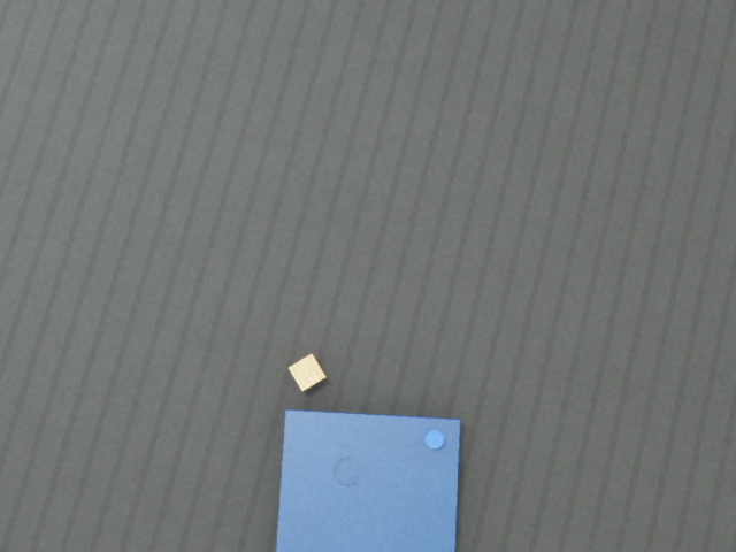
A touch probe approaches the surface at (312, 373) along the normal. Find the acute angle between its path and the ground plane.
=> 90°
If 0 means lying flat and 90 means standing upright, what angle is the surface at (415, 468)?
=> 0°
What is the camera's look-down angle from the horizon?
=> 82°
